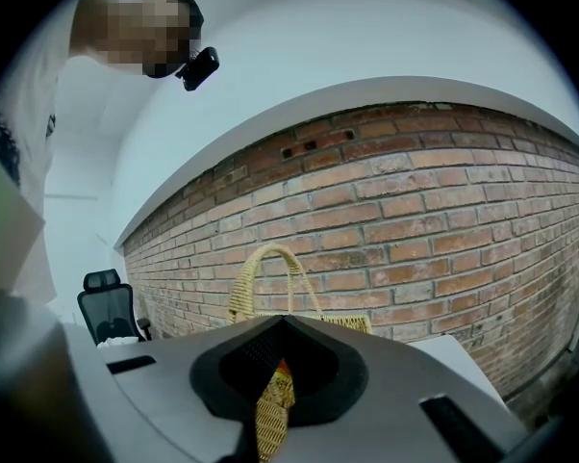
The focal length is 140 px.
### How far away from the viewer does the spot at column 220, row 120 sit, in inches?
14.2 in.

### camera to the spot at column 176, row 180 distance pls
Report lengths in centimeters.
50.3 cm.

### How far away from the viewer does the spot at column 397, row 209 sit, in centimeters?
33.1 cm.

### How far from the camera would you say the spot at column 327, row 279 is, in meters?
0.387 m.

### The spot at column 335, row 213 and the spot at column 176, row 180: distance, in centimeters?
62.5 cm.

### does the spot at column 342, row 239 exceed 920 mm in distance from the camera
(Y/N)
N.

